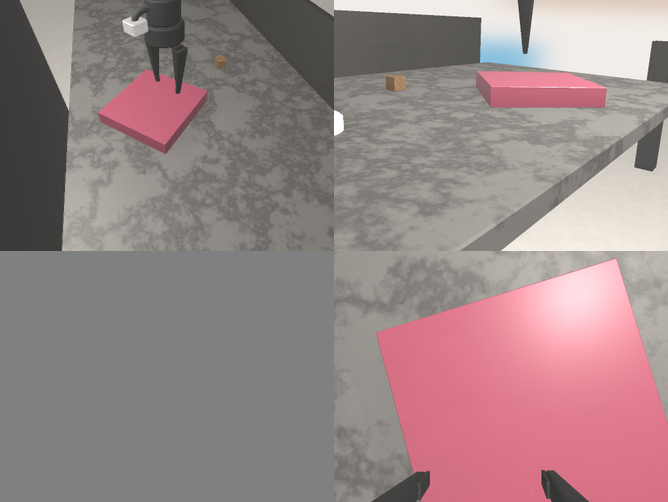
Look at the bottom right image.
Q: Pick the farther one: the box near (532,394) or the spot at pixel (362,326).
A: The spot at pixel (362,326)
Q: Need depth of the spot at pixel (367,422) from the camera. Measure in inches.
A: 10.1 inches
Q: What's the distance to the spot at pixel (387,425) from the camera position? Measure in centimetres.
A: 25.4 centimetres
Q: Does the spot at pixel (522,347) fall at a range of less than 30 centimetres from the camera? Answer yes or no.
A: Yes
